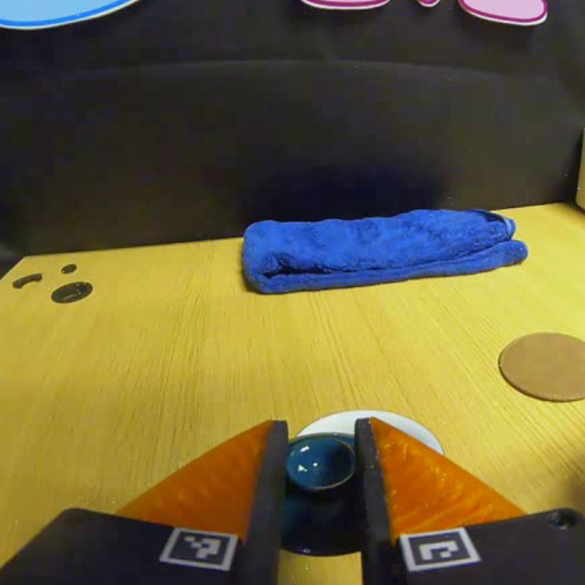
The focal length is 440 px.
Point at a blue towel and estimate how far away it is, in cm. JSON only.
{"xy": [320, 255], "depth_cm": 52.5}
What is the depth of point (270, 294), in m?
0.477
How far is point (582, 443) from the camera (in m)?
0.222
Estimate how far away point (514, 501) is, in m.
0.188
